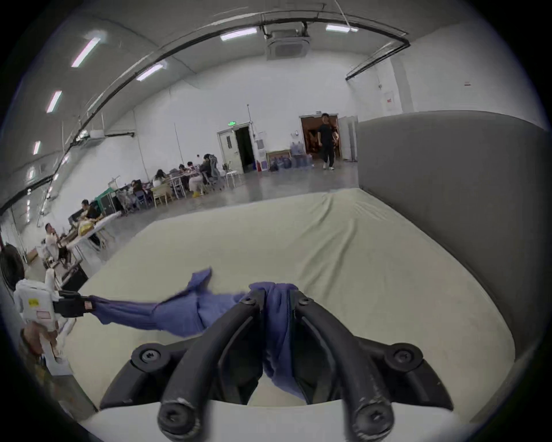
Ranking the spot at 196,98 and the spot at 155,153 by depth, the farther comes out as the spot at 155,153.
Along the camera's viewing axis, the spot at 282,178 is 463 cm out.
The straight-line distance between the spot at 196,98 and the spot at 266,92 is 305 cm.
Straight-line distance, the spot at 170,116 to the spot at 282,178: 621 cm.
A string stretched from the spot at 163,103 to the spot at 155,153 would measure 249 cm.
The camera sees the spot at 167,146 at a depth of 606 cm.
The distance from the camera to the spot at 266,92 is 534 cm.
The distance from the camera to the spot at 170,116 is 548 cm.
